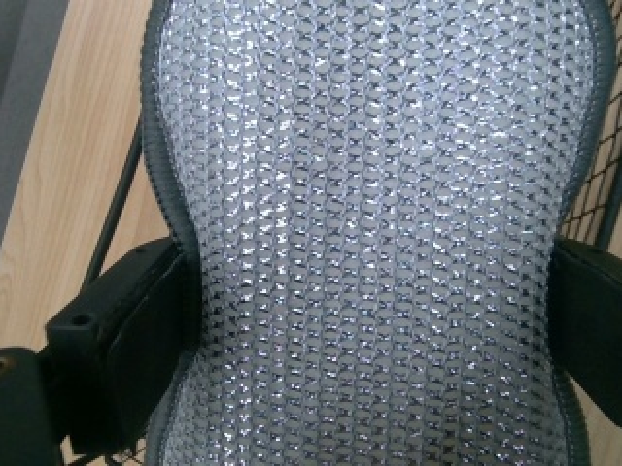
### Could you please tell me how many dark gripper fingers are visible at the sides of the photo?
There are two dark gripper fingers visible.

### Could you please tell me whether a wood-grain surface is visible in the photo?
Yes, a wood-grain surface is visible.

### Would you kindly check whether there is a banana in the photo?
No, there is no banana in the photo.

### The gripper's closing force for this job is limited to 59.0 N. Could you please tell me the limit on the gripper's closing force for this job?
It is 59.0 N.

### What's the camera's distance to the spot at (545, 92)? Answer in a sentence.
The z-distance from the camera to the spot at (545, 92) is 7.5 centimetres.

